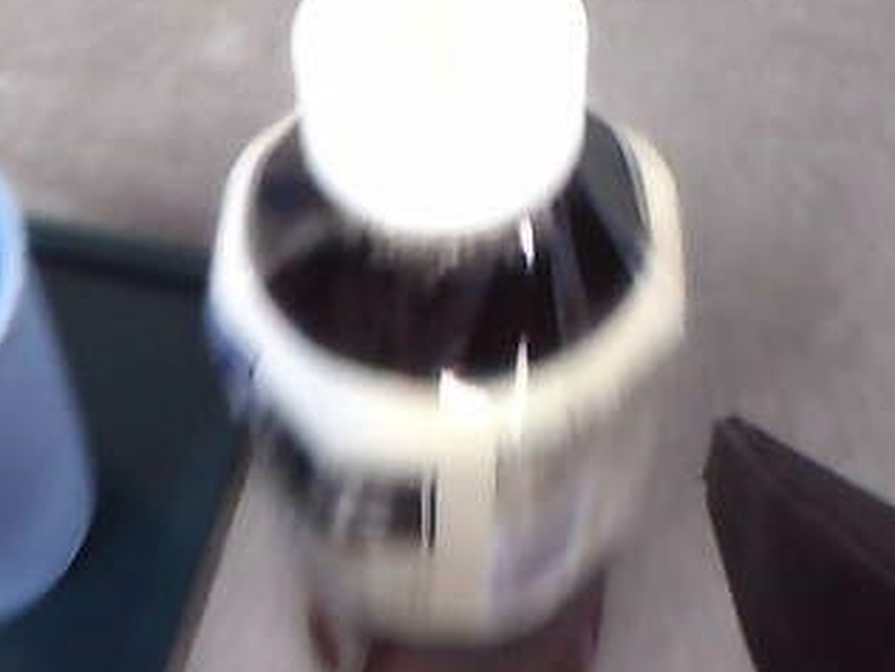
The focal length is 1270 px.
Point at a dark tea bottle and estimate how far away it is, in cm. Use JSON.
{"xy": [448, 267], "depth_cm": 14.2}
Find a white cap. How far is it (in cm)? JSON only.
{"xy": [440, 35], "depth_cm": 13.5}
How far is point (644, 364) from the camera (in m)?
0.151
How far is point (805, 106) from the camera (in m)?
0.369
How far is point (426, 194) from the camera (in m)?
0.135
